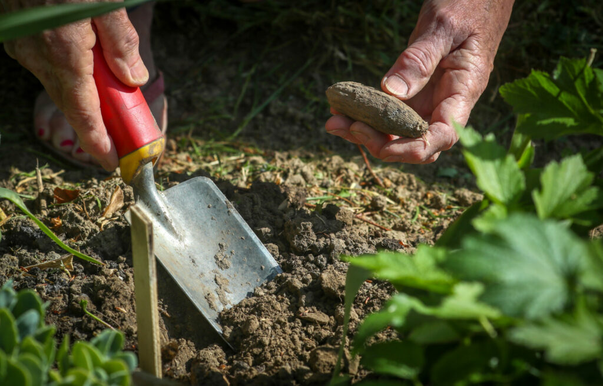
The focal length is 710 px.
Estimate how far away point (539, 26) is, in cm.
97.0
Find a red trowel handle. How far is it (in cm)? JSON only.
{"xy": [126, 119], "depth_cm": 66.7}
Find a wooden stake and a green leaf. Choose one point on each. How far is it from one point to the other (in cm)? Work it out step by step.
Wooden stake: at (145, 293), depth ≈ 49.6 cm
Green leaf: at (522, 265), depth ≈ 39.6 cm
Gap in the image plane ≈ 23.3 cm
Depth gap = 49.6 - 39.6 = 10.0 cm
Total distance = √(gap in the image plane² + depth gap²) = √(23.3² + 10.0²) = 25.4 cm
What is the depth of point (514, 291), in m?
0.395
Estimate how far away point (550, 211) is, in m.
0.441
